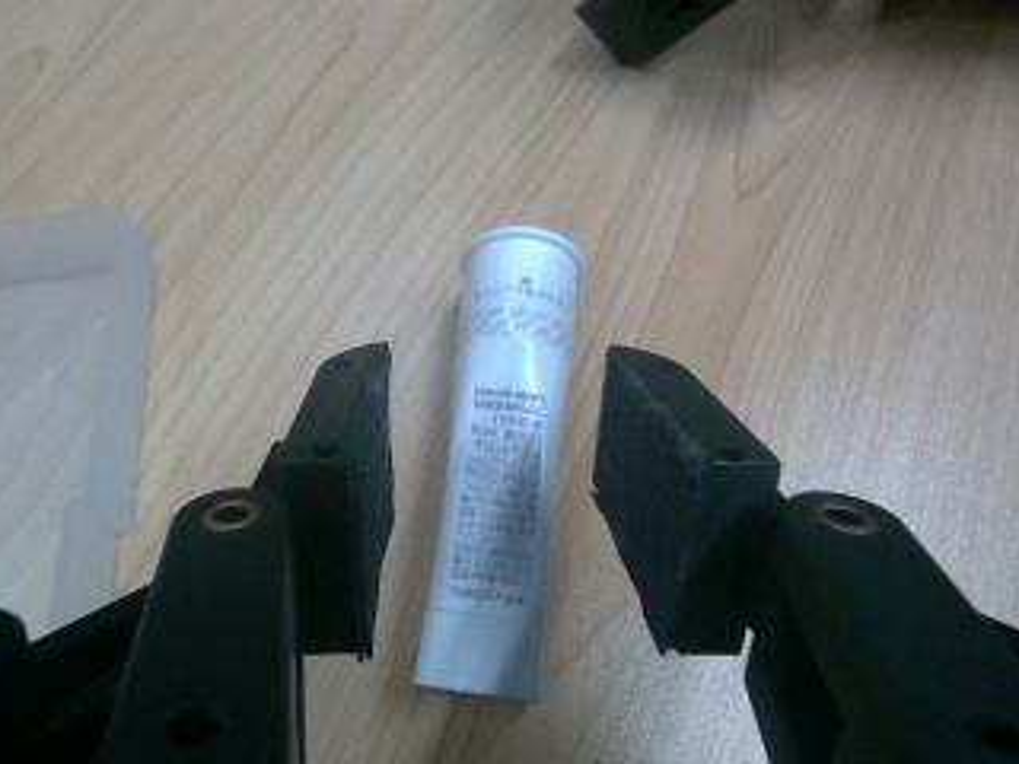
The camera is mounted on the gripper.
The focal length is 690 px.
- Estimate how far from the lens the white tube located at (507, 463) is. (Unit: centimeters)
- About 12 centimeters.
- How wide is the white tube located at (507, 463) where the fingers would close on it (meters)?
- About 0.02 meters.
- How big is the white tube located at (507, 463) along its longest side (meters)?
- About 0.09 meters.
